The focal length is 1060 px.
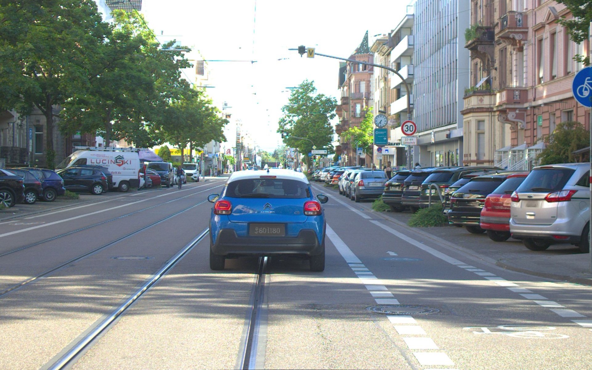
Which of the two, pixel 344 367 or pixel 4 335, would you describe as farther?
pixel 4 335

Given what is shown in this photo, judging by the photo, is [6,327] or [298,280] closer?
[6,327]

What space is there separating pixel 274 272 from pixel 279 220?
42.8 inches

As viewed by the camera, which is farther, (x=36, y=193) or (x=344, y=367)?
(x=36, y=193)

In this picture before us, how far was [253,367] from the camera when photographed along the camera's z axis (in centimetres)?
836

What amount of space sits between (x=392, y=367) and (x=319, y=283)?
572 cm

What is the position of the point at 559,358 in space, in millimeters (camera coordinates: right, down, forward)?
(2156, 1429, 8574)

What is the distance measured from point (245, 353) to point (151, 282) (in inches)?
213

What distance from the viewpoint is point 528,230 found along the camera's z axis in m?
19.3

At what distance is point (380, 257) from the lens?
18655mm

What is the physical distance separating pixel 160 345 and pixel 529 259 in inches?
421

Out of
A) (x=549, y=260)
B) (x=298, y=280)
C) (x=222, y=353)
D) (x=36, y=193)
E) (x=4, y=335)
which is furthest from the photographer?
(x=36, y=193)

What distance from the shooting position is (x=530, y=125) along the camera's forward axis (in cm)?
5249

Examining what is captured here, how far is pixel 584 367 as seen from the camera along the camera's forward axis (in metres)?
8.24

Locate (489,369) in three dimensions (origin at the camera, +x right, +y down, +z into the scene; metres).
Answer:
(1.50, 1.43, 8.11)

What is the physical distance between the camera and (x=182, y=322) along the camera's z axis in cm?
1050

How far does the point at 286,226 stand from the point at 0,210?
75.3 feet

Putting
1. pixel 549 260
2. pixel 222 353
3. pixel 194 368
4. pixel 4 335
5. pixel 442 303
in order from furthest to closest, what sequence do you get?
1. pixel 549 260
2. pixel 442 303
3. pixel 4 335
4. pixel 222 353
5. pixel 194 368

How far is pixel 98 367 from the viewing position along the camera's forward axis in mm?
8033

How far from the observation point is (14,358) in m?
8.47

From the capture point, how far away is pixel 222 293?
42.2ft

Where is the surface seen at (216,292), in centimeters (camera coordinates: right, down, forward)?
(-94, 135, 1290)

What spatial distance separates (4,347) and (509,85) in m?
52.9
